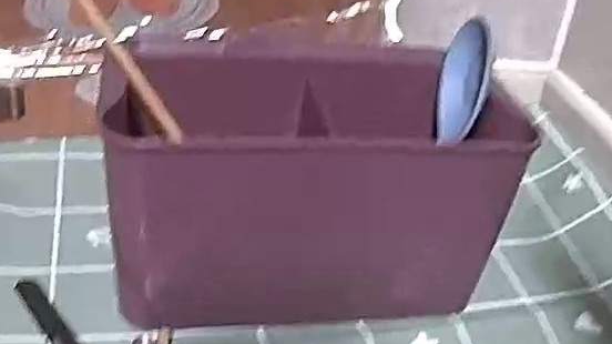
Q1. With x counting up from the image's left edge, would assigning the wooden chopstick near [118, 51]'s x to the pale blue spoon near [462, 79] by mistake give an x that is too small or too large?
1) too small
2) too large
A1. 1

Q2. Sweeping the wooden chopstick near [118, 51] away from the pale blue spoon near [462, 79] means moving it which way in the image, left or right?
1) right
2) left
A2. 2

